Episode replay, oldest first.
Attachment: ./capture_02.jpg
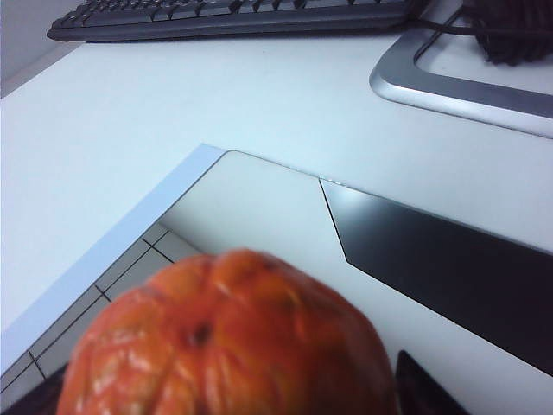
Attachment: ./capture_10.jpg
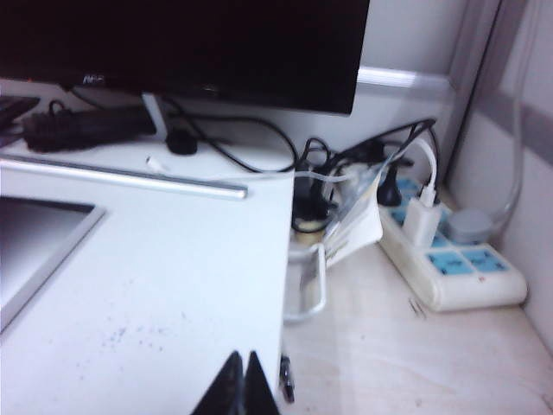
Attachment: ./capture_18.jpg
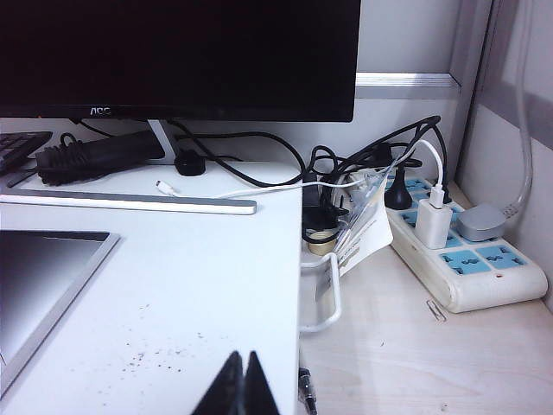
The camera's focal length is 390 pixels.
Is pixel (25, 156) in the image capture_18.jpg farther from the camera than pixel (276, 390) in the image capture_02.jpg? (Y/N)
Y

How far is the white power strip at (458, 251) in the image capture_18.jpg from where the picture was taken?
15.2 inches

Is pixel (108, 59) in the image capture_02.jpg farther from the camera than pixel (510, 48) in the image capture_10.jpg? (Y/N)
N

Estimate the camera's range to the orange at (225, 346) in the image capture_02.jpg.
2.6 inches

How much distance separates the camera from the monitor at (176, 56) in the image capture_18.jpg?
15.7 inches

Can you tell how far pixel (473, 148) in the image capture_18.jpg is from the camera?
22.0 inches

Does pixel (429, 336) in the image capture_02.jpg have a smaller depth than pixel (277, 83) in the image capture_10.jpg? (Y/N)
Y

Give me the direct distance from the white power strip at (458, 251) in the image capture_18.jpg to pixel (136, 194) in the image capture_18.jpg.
13.6 inches

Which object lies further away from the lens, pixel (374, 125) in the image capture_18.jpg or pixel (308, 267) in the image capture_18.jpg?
pixel (374, 125) in the image capture_18.jpg

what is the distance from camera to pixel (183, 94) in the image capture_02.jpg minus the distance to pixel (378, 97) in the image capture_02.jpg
2.9 inches

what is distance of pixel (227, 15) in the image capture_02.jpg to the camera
12.9 inches

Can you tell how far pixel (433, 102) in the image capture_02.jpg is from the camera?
8.1 inches

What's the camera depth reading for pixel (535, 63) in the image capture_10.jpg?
16.5 inches

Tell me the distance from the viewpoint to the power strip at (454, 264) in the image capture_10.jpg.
14.9 inches

